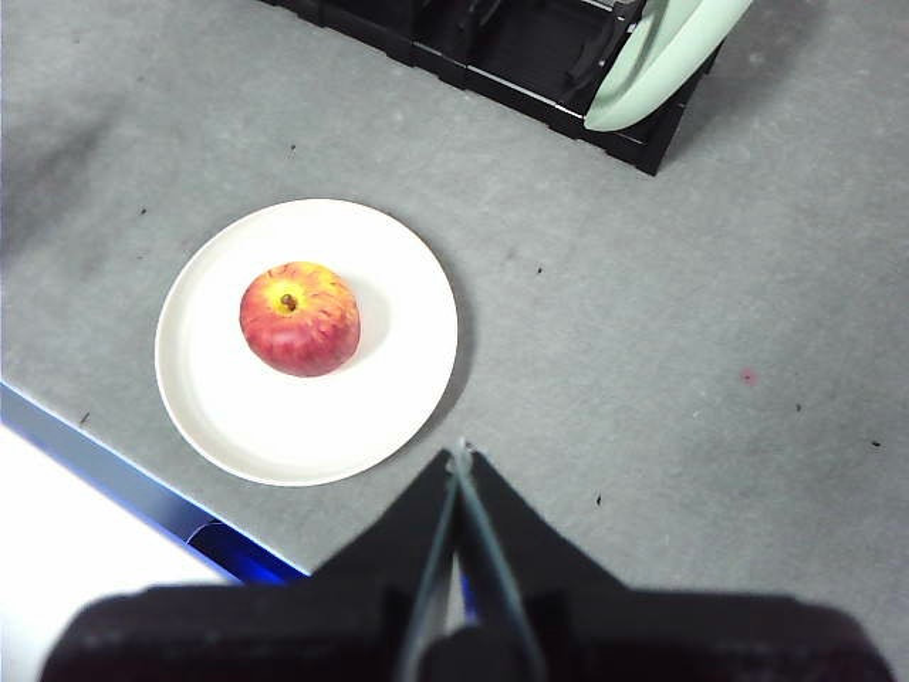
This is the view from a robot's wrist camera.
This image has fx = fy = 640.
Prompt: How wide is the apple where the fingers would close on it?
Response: Approx. 7.2 cm.

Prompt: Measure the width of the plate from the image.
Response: Approx. 20.1 cm.

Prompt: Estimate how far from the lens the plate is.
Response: Approx. 43.3 cm.

